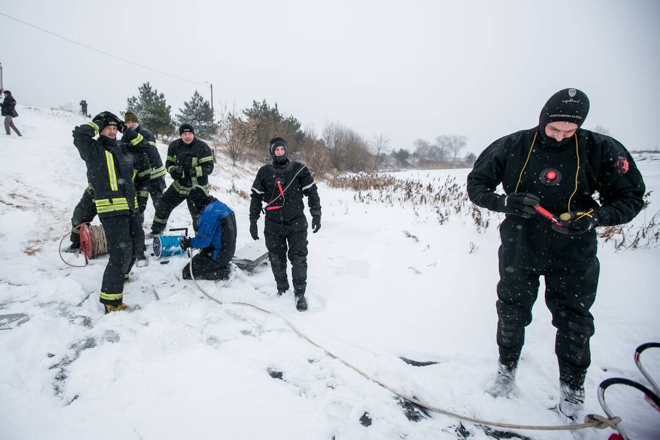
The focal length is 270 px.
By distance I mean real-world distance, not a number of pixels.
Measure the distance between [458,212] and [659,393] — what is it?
5.22 m

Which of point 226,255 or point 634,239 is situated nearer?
point 226,255

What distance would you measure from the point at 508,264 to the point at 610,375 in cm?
144

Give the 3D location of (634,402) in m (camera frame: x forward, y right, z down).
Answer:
(2.02, 2.25, 1.35)

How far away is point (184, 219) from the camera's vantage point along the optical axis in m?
6.10

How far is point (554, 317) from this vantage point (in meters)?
1.94

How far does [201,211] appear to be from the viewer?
3.85 m

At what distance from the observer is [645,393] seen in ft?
4.89

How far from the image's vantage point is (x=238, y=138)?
17.6m

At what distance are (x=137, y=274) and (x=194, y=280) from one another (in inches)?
33.4

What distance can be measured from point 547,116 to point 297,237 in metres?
2.48

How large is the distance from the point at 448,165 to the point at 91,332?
192ft

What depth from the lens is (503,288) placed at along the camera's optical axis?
2025 mm

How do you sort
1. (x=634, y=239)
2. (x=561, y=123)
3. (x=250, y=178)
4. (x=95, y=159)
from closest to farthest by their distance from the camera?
(x=561, y=123)
(x=95, y=159)
(x=634, y=239)
(x=250, y=178)

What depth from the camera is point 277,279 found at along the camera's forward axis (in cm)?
338

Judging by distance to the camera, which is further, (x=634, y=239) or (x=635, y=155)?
(x=635, y=155)

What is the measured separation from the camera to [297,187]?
130 inches

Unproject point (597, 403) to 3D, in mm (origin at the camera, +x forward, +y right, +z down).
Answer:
(2049, 2010, 1378)

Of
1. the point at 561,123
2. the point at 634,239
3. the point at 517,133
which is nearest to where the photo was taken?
the point at 561,123

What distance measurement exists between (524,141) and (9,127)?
12.2 meters

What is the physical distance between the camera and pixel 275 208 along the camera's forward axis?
10.5ft

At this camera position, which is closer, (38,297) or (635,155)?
(38,297)

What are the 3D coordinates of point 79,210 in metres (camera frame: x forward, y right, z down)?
(3.61, -3.31, -0.13)
